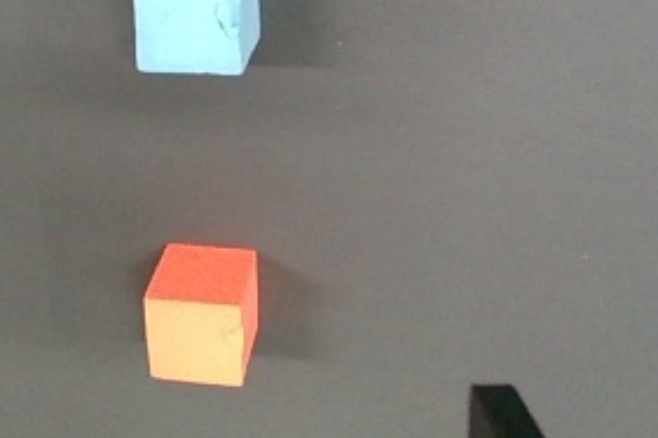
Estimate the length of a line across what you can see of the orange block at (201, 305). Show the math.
Real size ≈ 8.4 cm
Endpoints: (196, 383), (206, 248)
Apparent size = sqrt((206 - 196)^2 + (383 - 248)^2) = 135 px
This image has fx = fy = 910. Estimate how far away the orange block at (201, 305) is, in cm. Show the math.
Distance from the camera = focal length * real size / apparent size = 910 * 8.4 / 135 = 56.6 cm
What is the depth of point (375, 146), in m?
0.545
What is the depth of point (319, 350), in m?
0.614
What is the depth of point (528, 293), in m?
0.567
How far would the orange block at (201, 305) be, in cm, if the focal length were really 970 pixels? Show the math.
Distance from the camera = focal length * real size / apparent size = 970 * 8.4 / 135 = 60.4 cm
